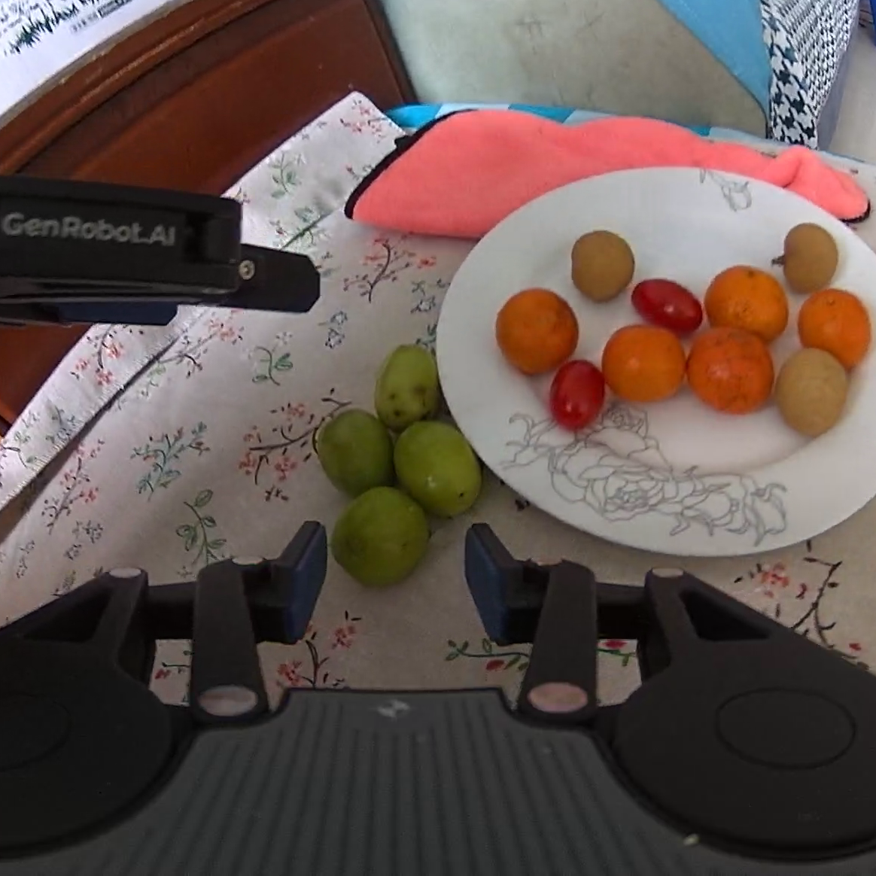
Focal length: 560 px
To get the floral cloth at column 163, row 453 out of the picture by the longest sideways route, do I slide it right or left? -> Right.
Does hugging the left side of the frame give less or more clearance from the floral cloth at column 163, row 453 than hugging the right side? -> Less.
